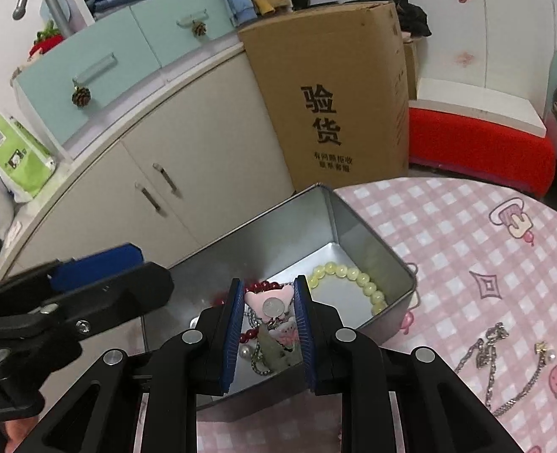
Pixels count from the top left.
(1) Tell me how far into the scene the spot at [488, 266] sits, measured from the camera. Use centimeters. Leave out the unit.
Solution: 15.4
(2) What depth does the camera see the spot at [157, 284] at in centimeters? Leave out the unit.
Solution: 9.0
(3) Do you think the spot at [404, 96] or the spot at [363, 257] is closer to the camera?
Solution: spot at [363, 257]
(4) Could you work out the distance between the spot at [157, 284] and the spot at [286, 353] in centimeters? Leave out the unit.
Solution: 10.3
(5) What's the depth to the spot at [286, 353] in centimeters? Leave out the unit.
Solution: 15.6
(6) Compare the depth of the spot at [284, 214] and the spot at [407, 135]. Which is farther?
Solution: spot at [407, 135]
